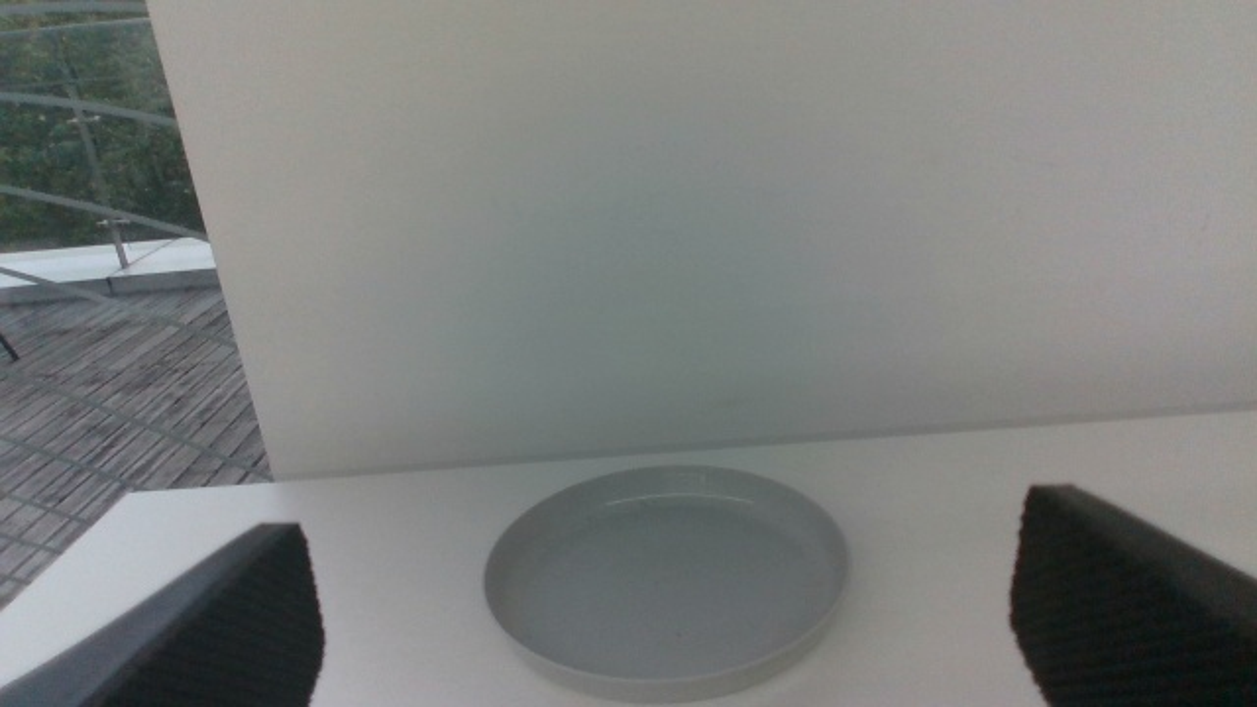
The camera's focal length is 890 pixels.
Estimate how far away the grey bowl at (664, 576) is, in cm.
45.1
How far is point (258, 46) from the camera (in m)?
0.54
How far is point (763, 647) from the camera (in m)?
0.41
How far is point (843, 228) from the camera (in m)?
0.60
